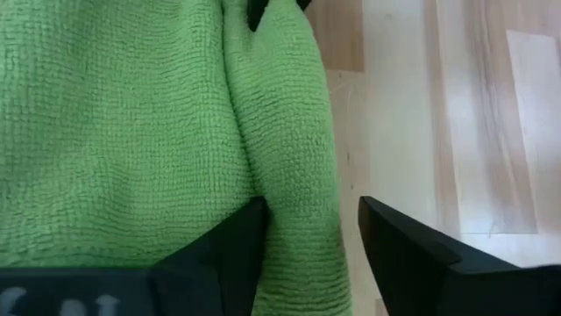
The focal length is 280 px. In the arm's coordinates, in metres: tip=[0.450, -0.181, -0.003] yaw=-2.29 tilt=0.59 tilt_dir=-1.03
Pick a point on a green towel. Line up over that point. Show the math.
Green towel: pixel (166, 114)
Where the gripper would land: (309, 210)
Error right in the picture ≈ -0.056 m
Error up in the picture ≈ 0.038 m
Picture right, in the arm's axes = (cos(yaw), sin(yaw)) = (cos(-2.29), sin(-2.29)) = (-0.659, -0.752)
Picture up, in the arm's axes = (-sin(yaw), cos(yaw)) = (0.752, -0.659)
Move = error right × picture right + error up × picture up = -0.056 × (-0.659, -0.752) + 0.038 × (0.752, -0.659) = (0.065, 0.017) m
Goal = tip + move = (0.450, -0.181) + (0.065, 0.017) = (0.515, -0.164) m
Length of the move = √(0.065² + 0.017²) = 0.067 m
Lined up already (within 0.02 m)? 0.067 ≥ 0.02, so no
